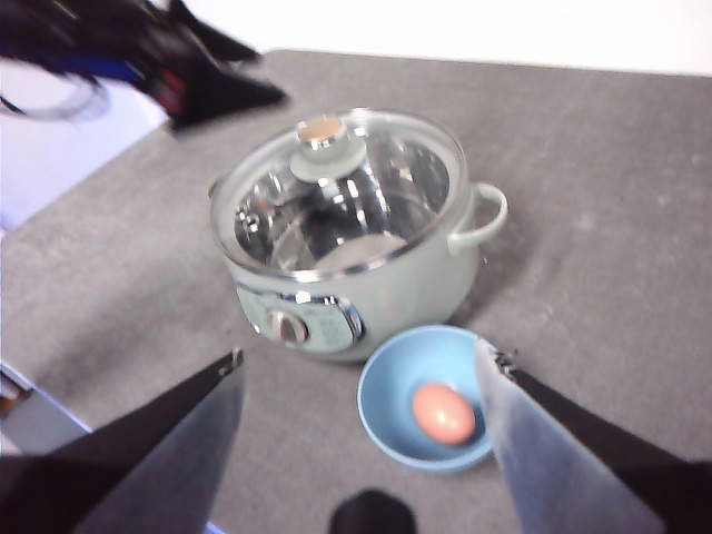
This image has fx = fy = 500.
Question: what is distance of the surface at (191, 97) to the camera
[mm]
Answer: 357

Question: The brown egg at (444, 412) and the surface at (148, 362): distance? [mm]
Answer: 325

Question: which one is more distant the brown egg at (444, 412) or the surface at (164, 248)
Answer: surface at (164, 248)

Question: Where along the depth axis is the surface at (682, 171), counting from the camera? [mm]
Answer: 567

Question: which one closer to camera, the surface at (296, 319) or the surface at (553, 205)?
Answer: surface at (296, 319)

